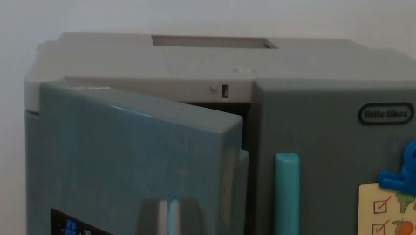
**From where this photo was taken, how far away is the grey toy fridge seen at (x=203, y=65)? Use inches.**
~18.8 inches

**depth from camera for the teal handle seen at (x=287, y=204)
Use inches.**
~16.7 inches

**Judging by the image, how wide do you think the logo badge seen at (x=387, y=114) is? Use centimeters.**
~1.8 centimeters

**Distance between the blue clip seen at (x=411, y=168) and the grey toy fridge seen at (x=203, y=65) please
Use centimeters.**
~18.7 centimeters

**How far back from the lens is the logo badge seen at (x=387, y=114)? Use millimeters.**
~428 millimeters

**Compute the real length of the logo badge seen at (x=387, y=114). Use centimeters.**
~4.5 centimeters

